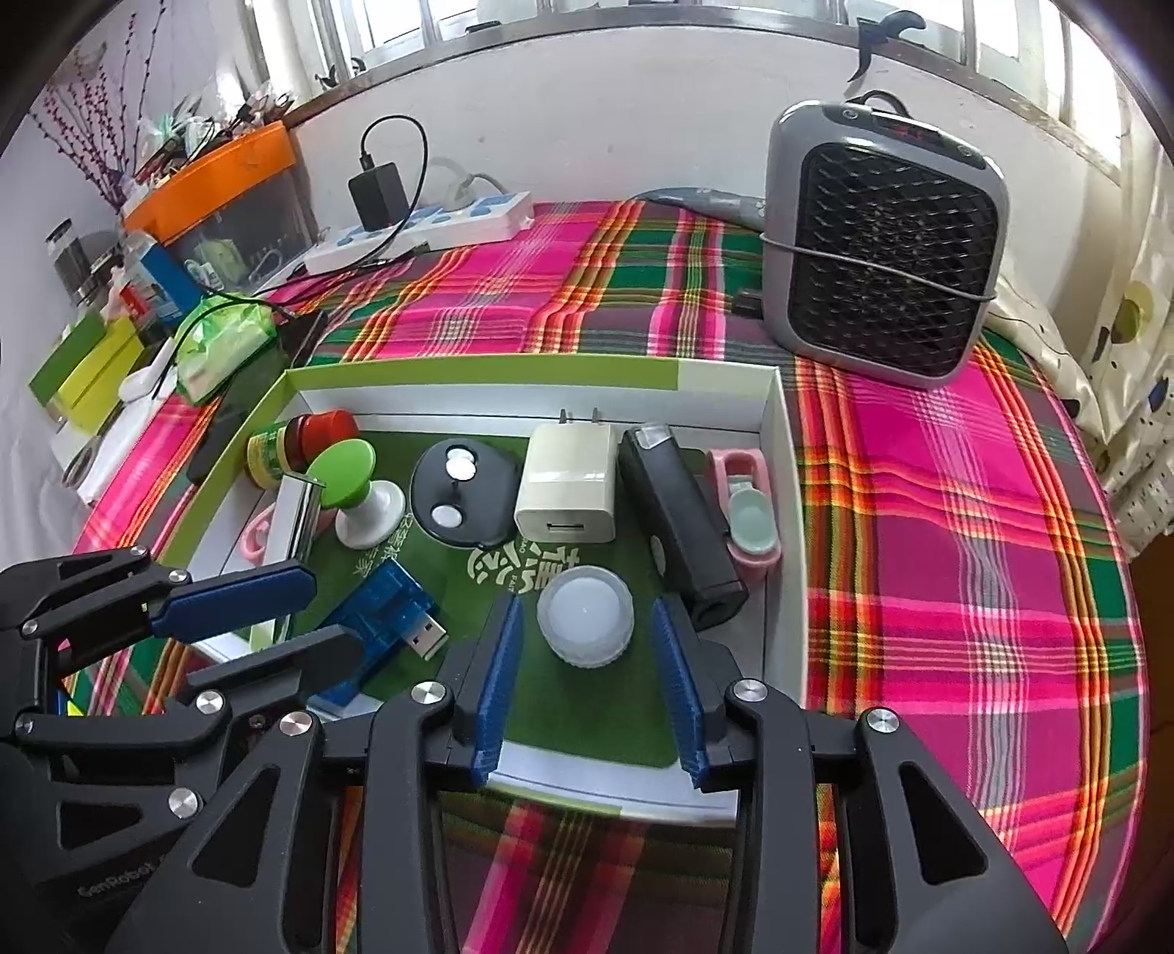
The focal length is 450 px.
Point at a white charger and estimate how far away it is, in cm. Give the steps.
Position in the image: (569, 475)
Opposite edges: (564, 542), (567, 421)
Size in the image = sqrt((567 - 564)^2 + (542 - 421)^2) = 121 px
True size: about 4.3 cm
Distance = focal length * true size / size in the image = 450 * 4.3 / 121 = 16.0 cm
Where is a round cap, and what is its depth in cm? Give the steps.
Position in the image: (585, 607)
Opposite edges: (574, 567), (599, 666)
Size in the image = sqrt((599 - 574)^2 + (666 - 567)^2) = 102 px
True size: about 2.9 cm
Distance = focal length * true size / size in the image = 450 * 2.9 / 102 = 12.8 cm
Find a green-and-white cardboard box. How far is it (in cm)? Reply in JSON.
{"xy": [715, 405], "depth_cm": 16.7}
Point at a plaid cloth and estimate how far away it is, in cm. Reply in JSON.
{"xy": [915, 614], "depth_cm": 12.1}
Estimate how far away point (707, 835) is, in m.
0.094
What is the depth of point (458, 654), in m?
0.092
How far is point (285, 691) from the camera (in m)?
0.084
